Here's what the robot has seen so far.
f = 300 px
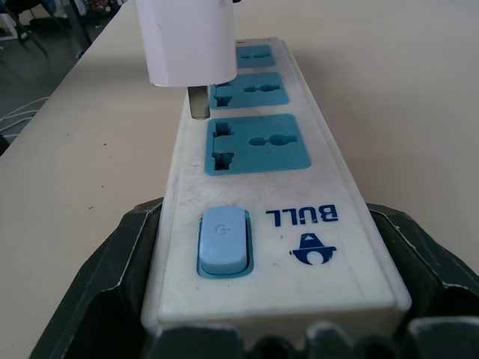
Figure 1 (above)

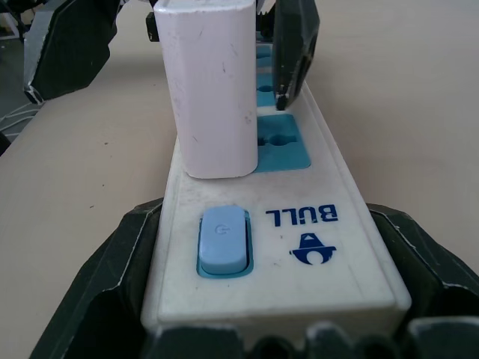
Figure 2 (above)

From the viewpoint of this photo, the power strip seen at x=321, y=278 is 65 mm away.
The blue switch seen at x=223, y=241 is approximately 11 mm in width.
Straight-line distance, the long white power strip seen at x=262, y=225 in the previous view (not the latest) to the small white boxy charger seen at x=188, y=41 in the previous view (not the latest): 50 mm.
